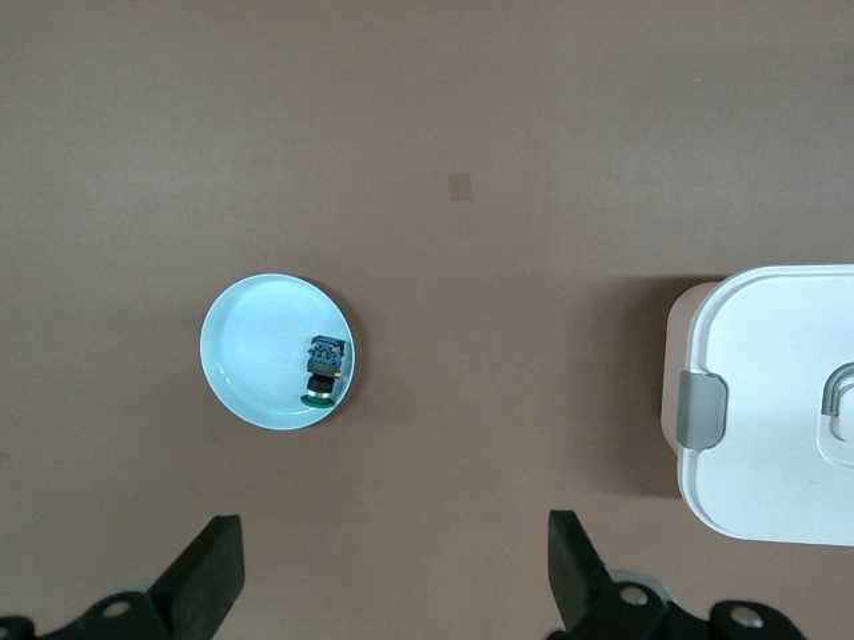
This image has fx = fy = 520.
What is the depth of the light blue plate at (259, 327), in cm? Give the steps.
Real size ≈ 18.1 cm
Edge pixels: (277, 275), (277, 428)
Size in pixels = 428 − 275 = 153 px
Depth = focal length × real size / size in pixels = 520 × 18.1 / 153 = 61.5 cm
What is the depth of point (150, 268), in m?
0.613
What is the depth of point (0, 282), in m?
0.633
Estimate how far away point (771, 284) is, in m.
0.400
